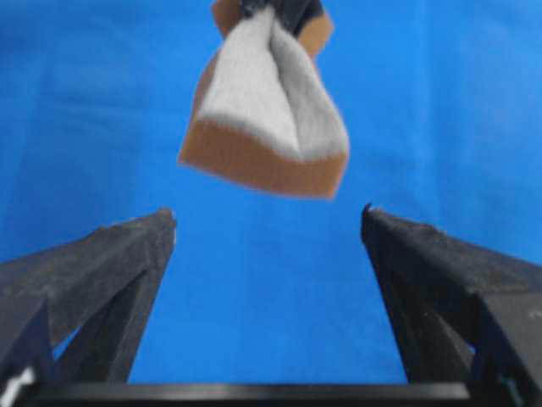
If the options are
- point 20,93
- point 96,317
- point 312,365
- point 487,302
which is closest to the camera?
point 487,302

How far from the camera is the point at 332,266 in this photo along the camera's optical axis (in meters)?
0.331

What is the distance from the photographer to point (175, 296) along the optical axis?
1.055 ft

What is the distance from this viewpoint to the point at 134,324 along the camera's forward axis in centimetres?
13.5

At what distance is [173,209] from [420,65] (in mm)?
208

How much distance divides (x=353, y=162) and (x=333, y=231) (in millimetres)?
52

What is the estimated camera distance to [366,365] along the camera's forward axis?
308 millimetres

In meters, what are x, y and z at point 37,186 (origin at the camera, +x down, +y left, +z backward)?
(-0.009, 0.144, -0.346)

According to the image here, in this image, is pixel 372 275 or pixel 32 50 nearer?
pixel 372 275

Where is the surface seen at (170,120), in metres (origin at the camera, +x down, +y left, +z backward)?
(-0.054, 0.062, -0.369)

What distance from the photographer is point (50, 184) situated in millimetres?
347

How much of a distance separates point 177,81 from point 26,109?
0.105 metres

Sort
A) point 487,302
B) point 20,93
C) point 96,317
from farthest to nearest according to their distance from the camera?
point 20,93
point 96,317
point 487,302

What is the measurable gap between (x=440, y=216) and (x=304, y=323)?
0.114m

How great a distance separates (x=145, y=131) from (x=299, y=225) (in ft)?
0.403

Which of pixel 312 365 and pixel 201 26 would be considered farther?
pixel 201 26

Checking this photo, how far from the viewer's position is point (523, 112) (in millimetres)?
380

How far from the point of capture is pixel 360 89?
0.383 metres

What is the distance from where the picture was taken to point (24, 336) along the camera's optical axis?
0.294 feet

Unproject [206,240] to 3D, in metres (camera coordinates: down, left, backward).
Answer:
(0.025, 0.034, -0.335)

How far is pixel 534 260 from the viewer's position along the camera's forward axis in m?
0.338

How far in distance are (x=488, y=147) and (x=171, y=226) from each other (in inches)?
10.90
